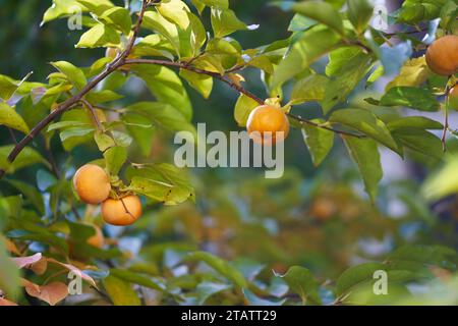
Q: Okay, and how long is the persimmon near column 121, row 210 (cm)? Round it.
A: About 6 cm.
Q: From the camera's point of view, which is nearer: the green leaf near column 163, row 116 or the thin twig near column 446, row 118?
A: The thin twig.
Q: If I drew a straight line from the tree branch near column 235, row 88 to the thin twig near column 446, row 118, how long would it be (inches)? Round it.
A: About 12 in.
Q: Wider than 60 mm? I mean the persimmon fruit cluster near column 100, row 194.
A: Yes.
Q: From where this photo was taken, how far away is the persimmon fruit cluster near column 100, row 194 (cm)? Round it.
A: About 143 cm.
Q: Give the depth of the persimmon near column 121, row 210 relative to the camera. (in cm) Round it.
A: About 144 cm.
